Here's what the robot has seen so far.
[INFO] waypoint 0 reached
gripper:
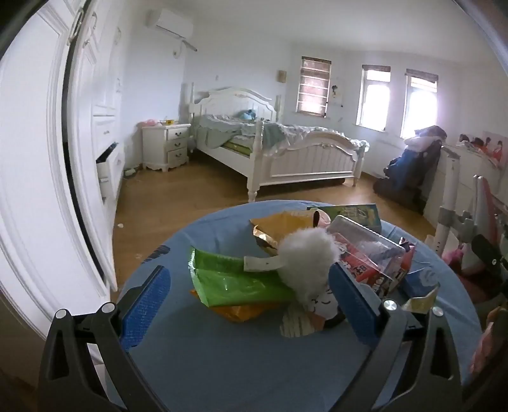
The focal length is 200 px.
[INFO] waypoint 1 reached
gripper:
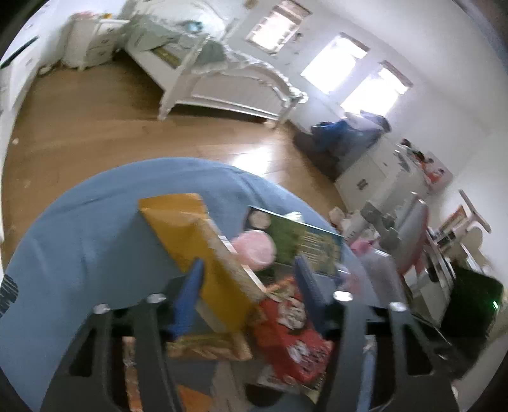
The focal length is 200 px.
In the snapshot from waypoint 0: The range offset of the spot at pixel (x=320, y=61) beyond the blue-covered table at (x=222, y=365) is 2.85 m.
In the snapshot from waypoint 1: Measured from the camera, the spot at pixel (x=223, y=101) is 1.51 m away.
